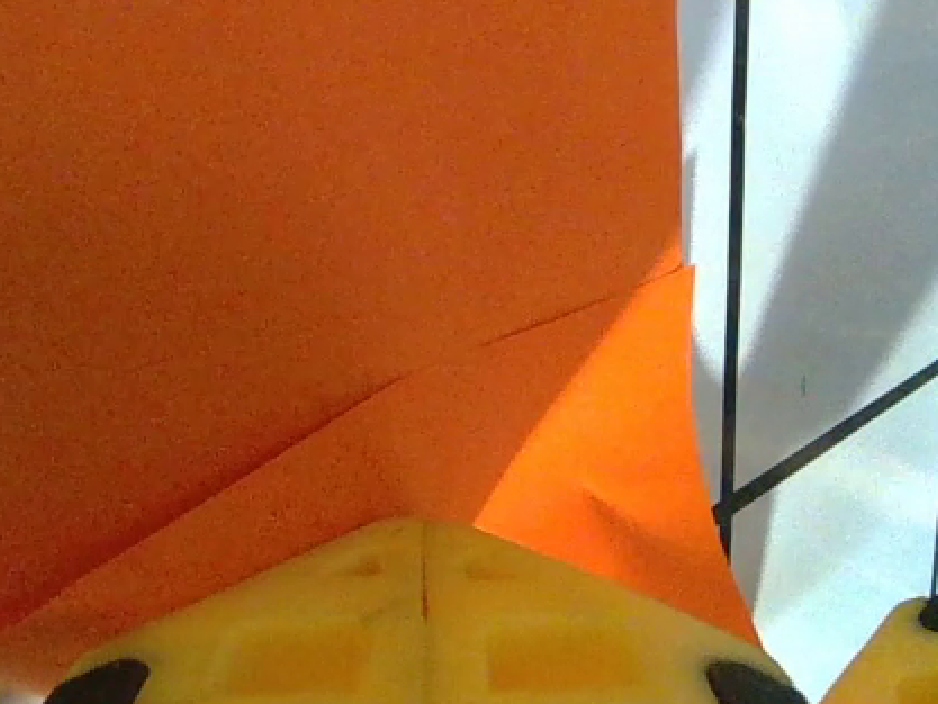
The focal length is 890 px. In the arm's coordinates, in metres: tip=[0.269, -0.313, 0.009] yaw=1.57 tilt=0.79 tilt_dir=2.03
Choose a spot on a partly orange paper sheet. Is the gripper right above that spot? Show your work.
Partly orange paper sheet: pixel (181, 124)
Spot straight below the gripper: (403, 562)
Offset right in the image ≈ -0.025 m
Offset up in the image ≈ 0.046 m
Image right, in the arm's axes = (cos(yaw), sin(yaw)) = (cos(1.57), sin(1.57)) = (0.001, 1.000)
Image up, in the arm's axes = (-sin(yaw), cos(yaw)) = (-1.000, 0.001)
Move = offset right * image right + offset up * image up = -0.025 * (0.001, 1.000) + 0.046 * (-1.000, 0.001) = (-0.046, -0.025) m
Target = tip + move = (0.269, -0.313) + (-0.046, -0.025) = (0.223, -0.338) m
Length of the move = sqrt((-0.046)^2 + (-0.025)^2) = 0.052 m
Lined up (within 0.02 m)? 0.052 >= 0.02, so no
